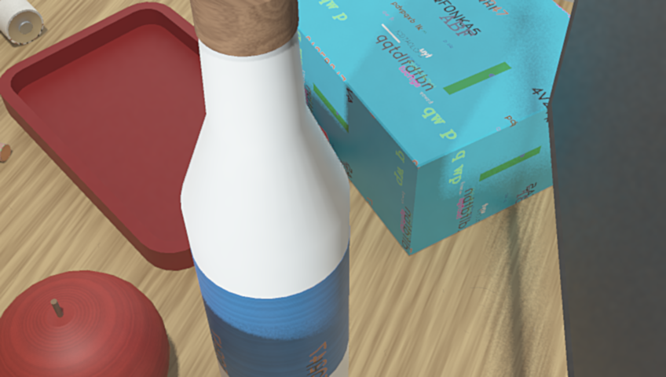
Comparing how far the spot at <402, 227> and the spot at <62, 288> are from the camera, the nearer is the spot at <62, 288>.
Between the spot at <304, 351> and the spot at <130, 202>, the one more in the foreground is the spot at <304, 351>.
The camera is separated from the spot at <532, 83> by 433mm.
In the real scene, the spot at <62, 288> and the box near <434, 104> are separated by 196mm, point to point.
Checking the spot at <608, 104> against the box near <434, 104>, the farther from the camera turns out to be the box near <434, 104>.
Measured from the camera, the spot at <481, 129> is 412mm away.
